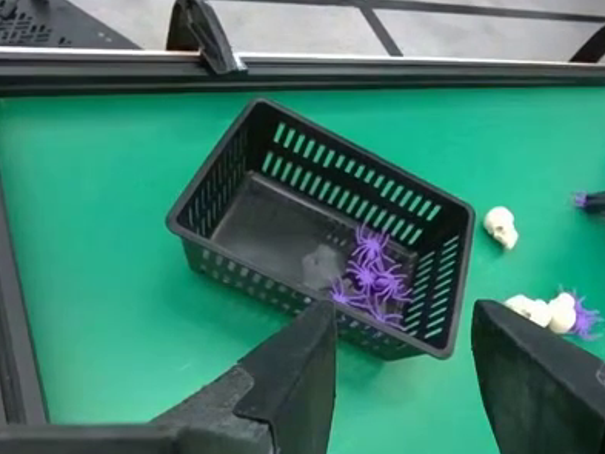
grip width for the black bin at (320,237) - 0.108m
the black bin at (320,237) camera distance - 0.334m
